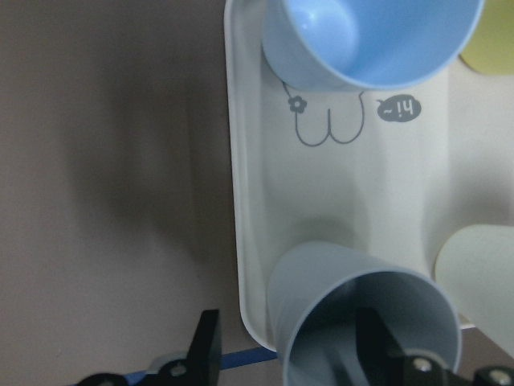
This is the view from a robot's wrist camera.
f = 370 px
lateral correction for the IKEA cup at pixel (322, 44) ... right
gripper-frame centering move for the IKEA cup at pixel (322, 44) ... 2.3 cm right, 13.5 cm up
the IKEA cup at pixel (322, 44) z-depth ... 21.0 cm
